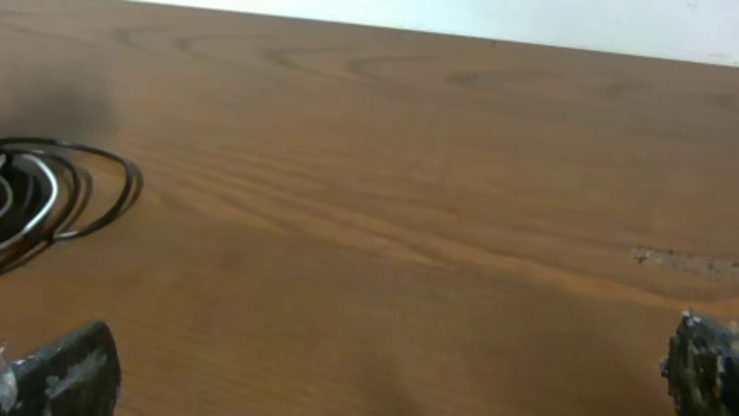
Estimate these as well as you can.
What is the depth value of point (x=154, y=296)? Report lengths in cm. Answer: 30.8 cm
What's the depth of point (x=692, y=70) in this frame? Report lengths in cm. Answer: 49.9 cm
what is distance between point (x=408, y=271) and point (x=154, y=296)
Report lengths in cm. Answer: 14.1 cm
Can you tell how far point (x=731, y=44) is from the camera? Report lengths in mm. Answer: 491 mm
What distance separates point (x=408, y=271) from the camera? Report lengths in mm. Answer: 316 mm
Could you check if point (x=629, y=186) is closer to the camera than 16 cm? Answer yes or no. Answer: no
